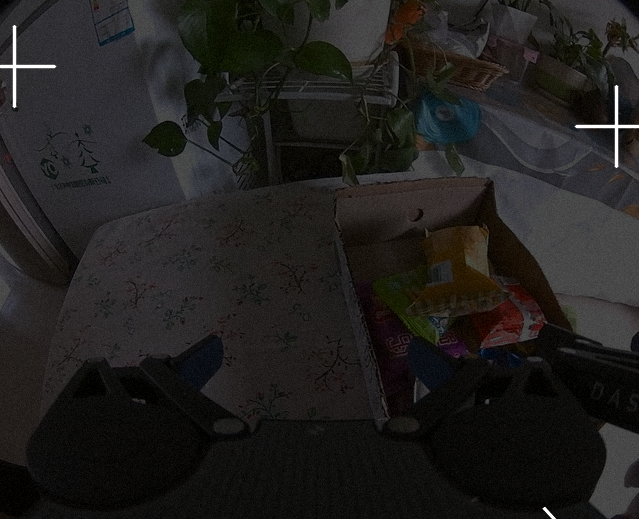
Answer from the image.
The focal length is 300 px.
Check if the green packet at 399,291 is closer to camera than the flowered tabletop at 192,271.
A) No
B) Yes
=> B)
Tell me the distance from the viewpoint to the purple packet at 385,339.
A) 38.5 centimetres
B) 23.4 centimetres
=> B)
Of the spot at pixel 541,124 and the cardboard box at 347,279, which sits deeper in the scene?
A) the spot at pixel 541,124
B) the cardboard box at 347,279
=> A)
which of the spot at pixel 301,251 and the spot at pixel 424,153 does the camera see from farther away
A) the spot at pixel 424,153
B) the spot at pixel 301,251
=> A)
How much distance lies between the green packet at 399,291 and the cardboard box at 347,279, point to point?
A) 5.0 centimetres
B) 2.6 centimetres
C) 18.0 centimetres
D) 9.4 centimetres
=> A)
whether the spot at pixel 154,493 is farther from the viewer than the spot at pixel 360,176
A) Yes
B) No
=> B)
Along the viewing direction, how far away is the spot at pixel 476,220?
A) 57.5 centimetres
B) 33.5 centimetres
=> B)
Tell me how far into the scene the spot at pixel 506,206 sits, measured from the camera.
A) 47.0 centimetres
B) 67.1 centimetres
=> A)
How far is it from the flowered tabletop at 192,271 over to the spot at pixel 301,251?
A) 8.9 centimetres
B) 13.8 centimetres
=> B)
